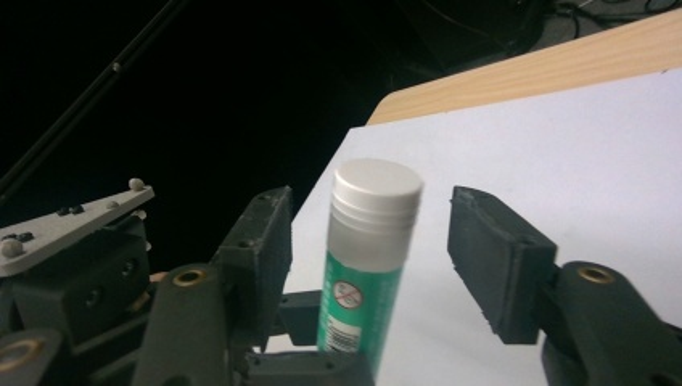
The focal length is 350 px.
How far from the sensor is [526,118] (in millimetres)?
321

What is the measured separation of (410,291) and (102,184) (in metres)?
0.91

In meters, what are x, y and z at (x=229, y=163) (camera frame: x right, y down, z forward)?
(-0.356, -0.093, 1.121)

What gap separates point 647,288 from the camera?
0.19 m

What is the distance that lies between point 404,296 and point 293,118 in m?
1.06

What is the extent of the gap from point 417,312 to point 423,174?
155mm

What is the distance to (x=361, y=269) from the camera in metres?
0.10

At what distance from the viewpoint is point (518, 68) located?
40.0cm

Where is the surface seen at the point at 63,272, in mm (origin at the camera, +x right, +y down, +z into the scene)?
(-102, 30, 128)

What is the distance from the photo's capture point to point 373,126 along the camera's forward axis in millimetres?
529

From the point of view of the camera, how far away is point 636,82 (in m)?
0.26

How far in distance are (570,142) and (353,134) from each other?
33.7cm

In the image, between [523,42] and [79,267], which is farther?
[523,42]

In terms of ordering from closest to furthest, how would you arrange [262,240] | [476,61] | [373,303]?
1. [262,240]
2. [373,303]
3. [476,61]

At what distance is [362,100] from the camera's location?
58.14 inches

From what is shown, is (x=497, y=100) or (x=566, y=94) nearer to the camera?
(x=566, y=94)

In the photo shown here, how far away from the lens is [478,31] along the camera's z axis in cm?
132.7

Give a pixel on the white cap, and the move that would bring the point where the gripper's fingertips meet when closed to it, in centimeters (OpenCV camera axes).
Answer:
(378, 188), offset (0.2, -0.7, -1.8)
